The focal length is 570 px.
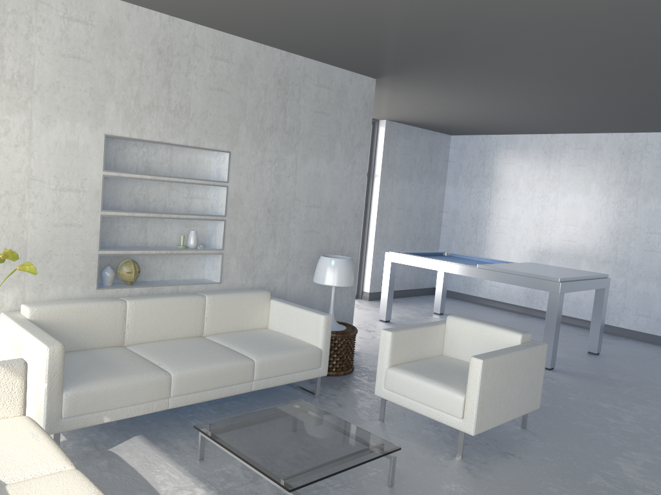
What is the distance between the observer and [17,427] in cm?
230

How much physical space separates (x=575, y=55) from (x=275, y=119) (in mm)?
2187

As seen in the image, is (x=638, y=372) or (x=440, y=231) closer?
(x=638, y=372)

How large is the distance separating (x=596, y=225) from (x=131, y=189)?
5796 millimetres

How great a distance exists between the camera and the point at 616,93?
487 cm

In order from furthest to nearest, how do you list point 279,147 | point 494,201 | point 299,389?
point 494,201 → point 279,147 → point 299,389

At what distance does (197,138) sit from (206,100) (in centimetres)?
28

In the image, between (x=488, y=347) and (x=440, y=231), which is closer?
(x=488, y=347)

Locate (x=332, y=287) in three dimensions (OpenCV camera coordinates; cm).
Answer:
(2, 33, 465)

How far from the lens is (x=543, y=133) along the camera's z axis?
7687 millimetres

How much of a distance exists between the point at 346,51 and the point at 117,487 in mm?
3260

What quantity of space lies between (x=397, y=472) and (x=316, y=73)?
3.14 meters

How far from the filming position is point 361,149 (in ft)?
17.0

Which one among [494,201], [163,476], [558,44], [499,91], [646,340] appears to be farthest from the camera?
[494,201]

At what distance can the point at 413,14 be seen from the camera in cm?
331

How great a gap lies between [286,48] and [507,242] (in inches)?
196

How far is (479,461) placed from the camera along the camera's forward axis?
3.24 m

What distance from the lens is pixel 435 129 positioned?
329 inches

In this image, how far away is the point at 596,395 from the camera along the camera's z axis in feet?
15.2

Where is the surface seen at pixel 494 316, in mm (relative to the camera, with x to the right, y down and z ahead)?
(2197, 923, 7686)

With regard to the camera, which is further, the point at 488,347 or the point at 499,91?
the point at 499,91

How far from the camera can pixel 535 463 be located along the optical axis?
3.28 metres

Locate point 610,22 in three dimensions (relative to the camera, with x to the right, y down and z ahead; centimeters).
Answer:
(154, -124, 314)
